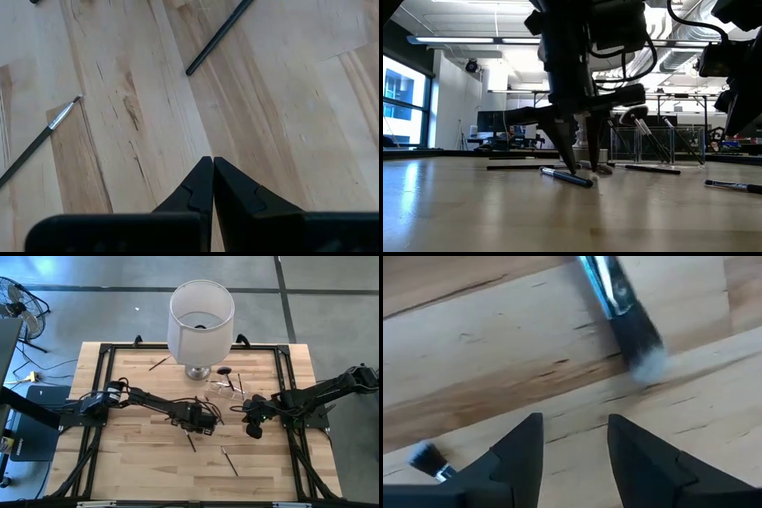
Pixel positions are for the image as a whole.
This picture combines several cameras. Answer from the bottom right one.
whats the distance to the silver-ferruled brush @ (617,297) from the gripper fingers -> 2.0 inches
